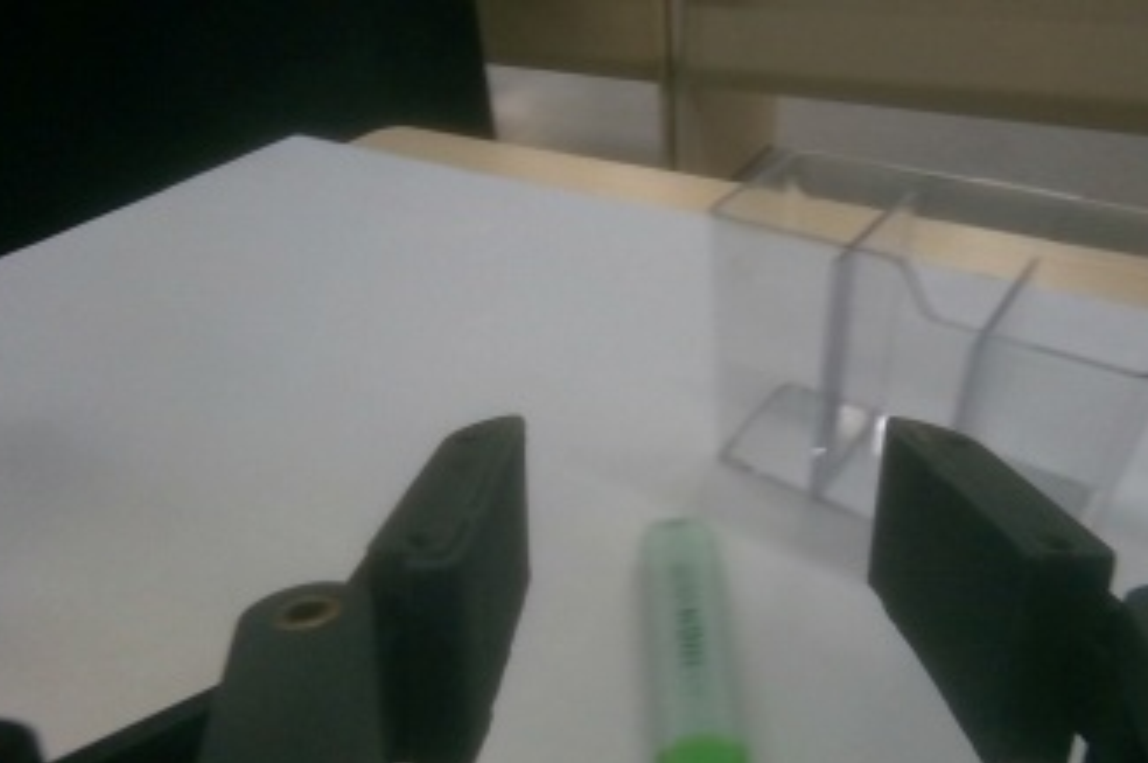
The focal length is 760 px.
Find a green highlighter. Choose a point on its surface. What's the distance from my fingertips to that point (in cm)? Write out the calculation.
Where the fingertips would meet: pixel (692, 464), depth ≈ 11.2 cm
Green highlighter: pixel (698, 708), depth ≈ 20.1 cm
Ahead = object depth - fingertip depth = 20.1 - 11.2 = 8.9 cm
Right of the fingertips ≈ 0.9 cm
Down from the fingertips ≈ 7.0 cm
Straight-line distance = √(ahead² + right² + down²) = √(8.9² + 0.9² + 7.0²) = 11.4 cm
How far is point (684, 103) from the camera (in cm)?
181.6
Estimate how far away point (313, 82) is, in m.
1.252
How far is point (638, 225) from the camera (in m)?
0.459
